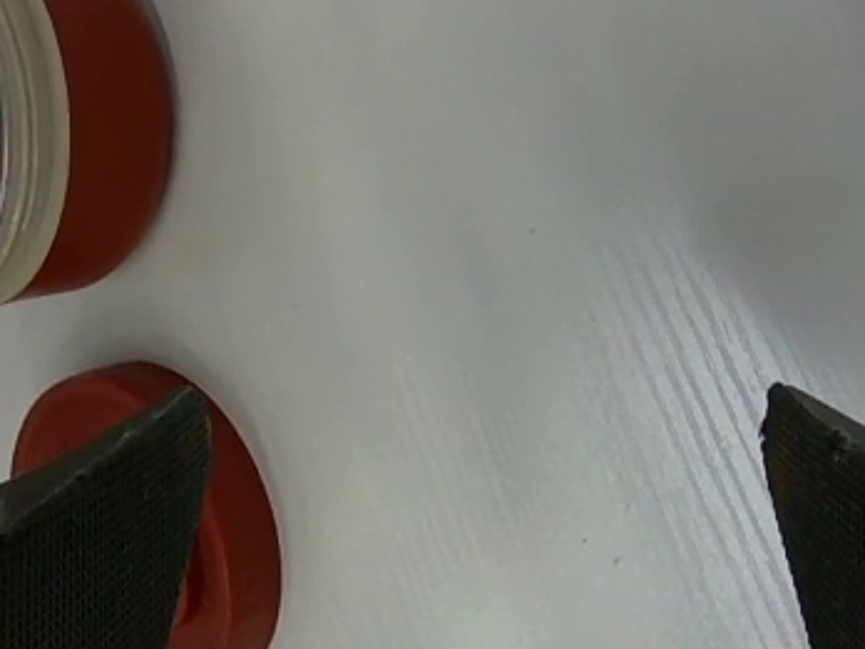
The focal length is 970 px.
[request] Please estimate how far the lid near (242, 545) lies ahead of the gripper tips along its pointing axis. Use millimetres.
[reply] 45 millimetres
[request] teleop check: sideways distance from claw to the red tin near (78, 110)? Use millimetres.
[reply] left by 115 millimetres
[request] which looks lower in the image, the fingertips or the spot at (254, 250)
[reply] the fingertips
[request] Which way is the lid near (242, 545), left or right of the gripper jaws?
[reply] left
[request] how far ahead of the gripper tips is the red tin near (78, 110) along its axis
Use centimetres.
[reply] 13.3 centimetres
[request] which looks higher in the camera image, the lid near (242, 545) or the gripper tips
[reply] the gripper tips
